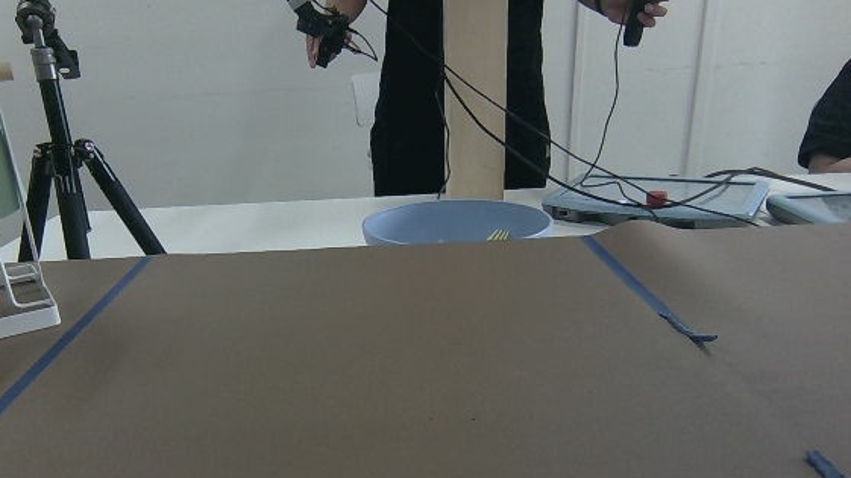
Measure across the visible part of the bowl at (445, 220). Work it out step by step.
Real span ~ 19.6 cm
Opposite edges: (362, 225), (547, 215)
Span in the image = sqrt((547 - 362)**2 + (225 - 215)**2) = 185 px
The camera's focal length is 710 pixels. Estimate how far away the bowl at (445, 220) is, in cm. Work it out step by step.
Distance from the camera = focal length * real span / span in the image = 710 * 19.6 / 185 = 75.2 cm
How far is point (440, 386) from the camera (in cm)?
39.1
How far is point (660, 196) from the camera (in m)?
0.997
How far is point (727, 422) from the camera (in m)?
0.341
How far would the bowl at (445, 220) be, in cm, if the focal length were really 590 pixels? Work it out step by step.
Distance from the camera = focal length * real span / span in the image = 590 * 19.6 / 185 = 62.5 cm
